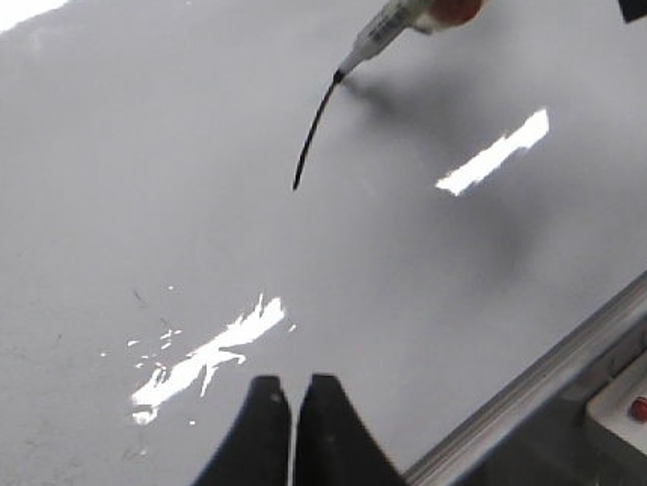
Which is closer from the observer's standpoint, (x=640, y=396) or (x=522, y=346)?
(x=522, y=346)

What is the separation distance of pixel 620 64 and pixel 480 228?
161mm

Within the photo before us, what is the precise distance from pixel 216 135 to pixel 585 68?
0.792ft

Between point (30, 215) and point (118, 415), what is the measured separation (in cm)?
8.8

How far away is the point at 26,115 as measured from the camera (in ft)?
1.006

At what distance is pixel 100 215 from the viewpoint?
1.016 feet

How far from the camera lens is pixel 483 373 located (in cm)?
37.5

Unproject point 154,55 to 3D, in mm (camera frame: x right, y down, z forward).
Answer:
(-77, -86, 336)

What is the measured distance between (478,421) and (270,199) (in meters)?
0.146

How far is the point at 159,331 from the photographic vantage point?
310mm

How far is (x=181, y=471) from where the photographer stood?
0.302 m

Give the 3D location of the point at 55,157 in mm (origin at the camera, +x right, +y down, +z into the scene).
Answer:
(-112, -36, 307)

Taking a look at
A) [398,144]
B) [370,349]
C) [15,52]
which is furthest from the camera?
[398,144]

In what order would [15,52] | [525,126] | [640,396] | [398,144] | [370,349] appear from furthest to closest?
1. [640,396]
2. [525,126]
3. [398,144]
4. [370,349]
5. [15,52]

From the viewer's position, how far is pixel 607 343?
40.8 cm

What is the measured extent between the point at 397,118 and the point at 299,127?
5.7 centimetres

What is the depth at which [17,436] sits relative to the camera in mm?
280

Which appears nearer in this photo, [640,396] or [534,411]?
[534,411]

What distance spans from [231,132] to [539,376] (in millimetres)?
198

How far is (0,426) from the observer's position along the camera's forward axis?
279mm

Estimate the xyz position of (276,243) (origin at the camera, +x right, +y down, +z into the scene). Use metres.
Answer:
(-0.022, 0.000, 0.341)

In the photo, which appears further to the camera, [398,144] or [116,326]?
[398,144]

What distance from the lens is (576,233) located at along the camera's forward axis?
1.388 ft
